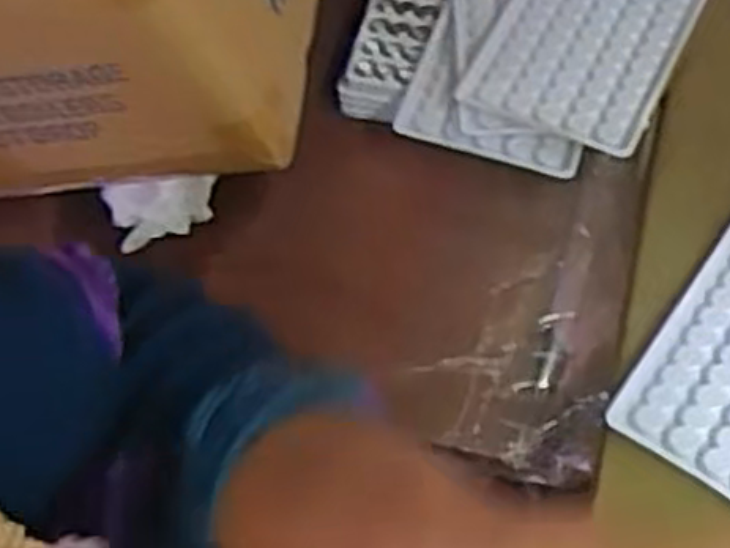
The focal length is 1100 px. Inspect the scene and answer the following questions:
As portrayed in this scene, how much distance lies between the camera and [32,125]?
18.60 inches

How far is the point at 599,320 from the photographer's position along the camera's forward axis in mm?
517

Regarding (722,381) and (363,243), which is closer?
(722,381)

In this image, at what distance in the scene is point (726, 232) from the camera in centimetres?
49.3

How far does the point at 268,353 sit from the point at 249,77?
0.482ft

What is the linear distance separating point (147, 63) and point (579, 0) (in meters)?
0.255

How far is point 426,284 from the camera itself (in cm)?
53.8

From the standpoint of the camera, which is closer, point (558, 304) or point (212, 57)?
point (212, 57)

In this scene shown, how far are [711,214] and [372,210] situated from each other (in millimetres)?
169

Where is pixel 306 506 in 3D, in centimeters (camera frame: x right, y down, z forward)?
(-1.5, 6.2, 30.1)

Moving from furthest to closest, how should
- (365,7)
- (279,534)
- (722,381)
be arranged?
1. (365,7)
2. (722,381)
3. (279,534)

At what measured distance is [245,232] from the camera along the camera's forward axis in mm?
552

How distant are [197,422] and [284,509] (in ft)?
0.156

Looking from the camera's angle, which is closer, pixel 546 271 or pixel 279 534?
pixel 279 534

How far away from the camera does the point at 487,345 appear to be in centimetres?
51.7

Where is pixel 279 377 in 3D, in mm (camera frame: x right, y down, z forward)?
(-27, 32, 353)

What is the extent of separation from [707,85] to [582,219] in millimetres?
94

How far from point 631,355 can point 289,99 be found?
18.7cm

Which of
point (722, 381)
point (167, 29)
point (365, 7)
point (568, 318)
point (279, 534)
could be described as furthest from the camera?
point (365, 7)

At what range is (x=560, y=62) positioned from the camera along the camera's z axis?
0.558 metres

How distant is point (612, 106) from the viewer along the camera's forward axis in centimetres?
54.2

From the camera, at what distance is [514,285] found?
0.534 m

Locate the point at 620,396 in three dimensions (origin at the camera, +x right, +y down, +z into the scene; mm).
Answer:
(106, 51, 454)
